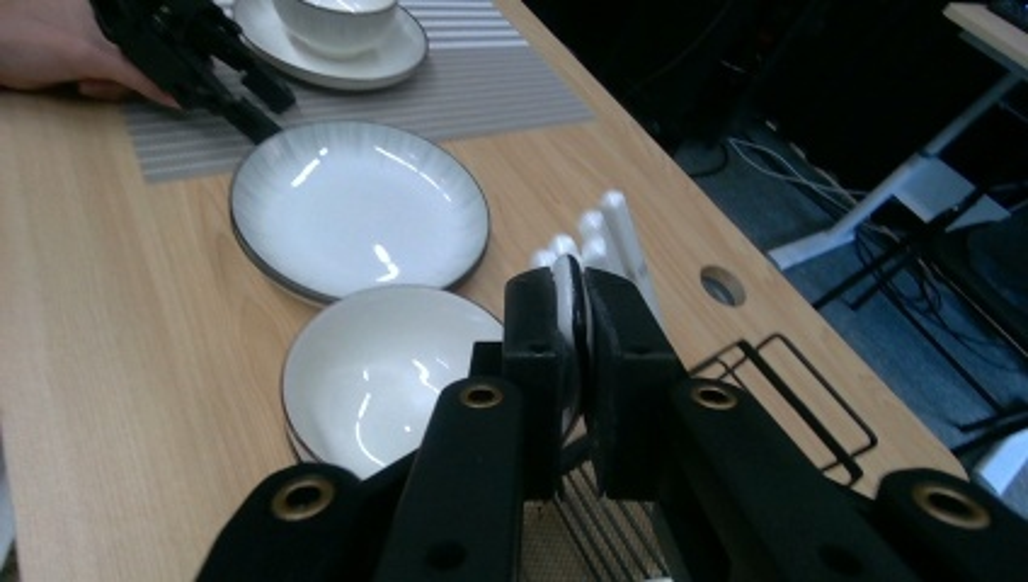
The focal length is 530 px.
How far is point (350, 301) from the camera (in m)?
0.27
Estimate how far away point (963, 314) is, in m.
1.76
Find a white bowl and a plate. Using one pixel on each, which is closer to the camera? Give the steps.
White bowl: at (379, 350), depth ≈ 28.5 cm
Plate: at (357, 209), depth ≈ 40.4 cm
Compare the depths: 28.5 < 40.4
Closer: white bowl
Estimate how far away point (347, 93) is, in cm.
50.4
